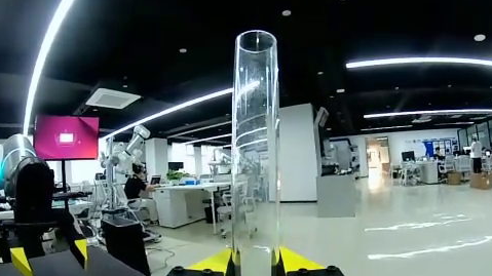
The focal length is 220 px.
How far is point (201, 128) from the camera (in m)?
4.876
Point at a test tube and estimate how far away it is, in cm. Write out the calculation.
Location: (256, 106)
Edges: (232, 206), (278, 206)
Size in the image = 278 − 232 = 46 px
Real size ≈ 2.2 cm
Depth = focal length × real size / size in the image = 220 × 2.2 / 46 = 10.5 cm
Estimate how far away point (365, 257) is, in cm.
196.2
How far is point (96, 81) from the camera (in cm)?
272.3
